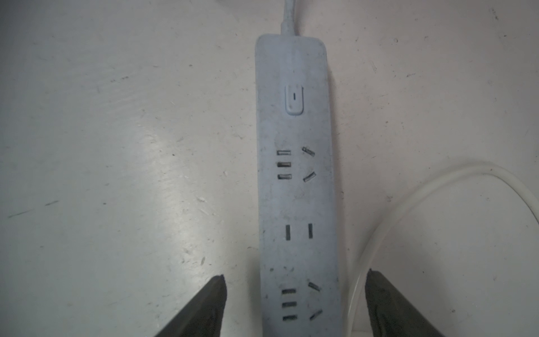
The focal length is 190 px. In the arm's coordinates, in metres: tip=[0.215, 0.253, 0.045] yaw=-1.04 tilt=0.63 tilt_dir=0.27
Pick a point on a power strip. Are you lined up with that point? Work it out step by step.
Power strip: pixel (300, 293)
Where the gripper would land if it went straight down: (284, 278)
Gap right in the image ≈ 0.008 m
Gap up in the image ≈ -0.007 m
Image right, in the arm's axes = (cos(yaw), sin(yaw)) = (cos(-1.04), sin(-1.04)) = (0.506, -0.862)
Image up, in the arm's axes = (-sin(yaw), cos(yaw)) = (0.862, 0.506)
Move = gap right × image right + gap up × image up = 0.008 × (0.506, -0.862) + (-0.007) × (0.862, 0.506) = (-0.002, -0.010) m
Target = tip + move = (0.215, 0.253) + (-0.002, -0.010) = (0.213, 0.243) m
Length of the move = √((-0.002)² + (-0.010)²) = 0.010 m
Lined up (within 0.02 m)? 0.010 < 0.02, so yes
